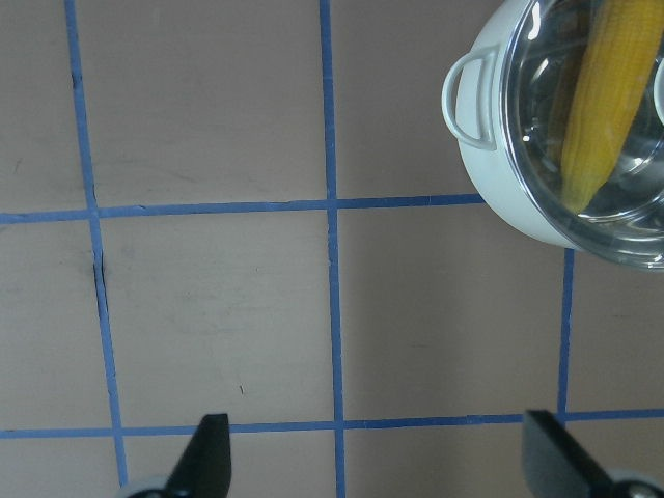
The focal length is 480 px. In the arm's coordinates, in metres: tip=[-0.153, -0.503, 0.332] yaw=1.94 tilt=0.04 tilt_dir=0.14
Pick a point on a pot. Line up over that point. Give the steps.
Pot: at (505, 111)
Going straight down, the gripper lands at: (350, 258)
Gap right in the image ≈ 0.108 m
Gap up in the image ≈ 0.126 m
Image right, in the arm's axes = (cos(yaw), sin(yaw)) = (cos(1.94), sin(1.94)) = (-0.361, 0.933)
Image up, in the arm's axes = (-sin(yaw), cos(yaw)) = (-0.933, -0.361)
Move = gap right · image right + gap up · image up = 0.108 · (-0.361, 0.933) + 0.126 · (-0.933, -0.361) = (-0.157, 0.055) m
Goal = tip + move = (-0.153, -0.503) + (-0.157, 0.055) = (-0.310, -0.448) m
Distance to move = √((-0.157)² + 0.055²) = 0.166 m
Lined up already (within 0.02 m)? 0.166 ≥ 0.02, so no
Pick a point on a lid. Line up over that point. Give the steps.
Lid: at (582, 106)
Going straight down, the gripper lands at: (350, 258)
Gap right in the image ≈ 0.189 m
Gap up in the image ≈ 0.136 m
Image right, in the arm's axes = (cos(yaw), sin(yaw)) = (cos(1.94), sin(1.94)) = (-0.361, 0.933)
Image up, in the arm's axes = (-sin(yaw), cos(yaw)) = (-0.933, -0.361)
Move = gap right · image right + gap up · image up = 0.189 · (-0.361, 0.933) + 0.136 · (-0.933, -0.361) = (-0.195, 0.127) m
Goal = tip + move = (-0.153, -0.503) + (-0.195, 0.127) = (-0.348, -0.376) m
Distance to move = √((-0.195)² + 0.127²) = 0.233 m
Lined up already (within 0.02 m)? 0.233 ≥ 0.02, so no
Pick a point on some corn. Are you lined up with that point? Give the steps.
Corn: at (626, 31)
Going straight down, the gripper lands at: (350, 258)
Gap right in the image ≈ 0.212 m
Gap up in the image ≈ 0.189 m
Image right, in the arm's axes = (cos(yaw), sin(yaw)) = (cos(1.94), sin(1.94)) = (-0.361, 0.933)
Image up, in the arm's axes = (-sin(yaw), cos(yaw)) = (-0.933, -0.361)
Move = gap right · image right + gap up · image up = 0.212 · (-0.361, 0.933) + 0.189 · (-0.933, -0.361) = (-0.253, 0.130) m
Goal = tip + move = (-0.153, -0.503) + (-0.253, 0.130) = (-0.406, -0.373) m
Distance to move = √((-0.253)² + 0.130²) = 0.284 m
Lined up (within 0.02 m)? 0.284 ≥ 0.02, so no
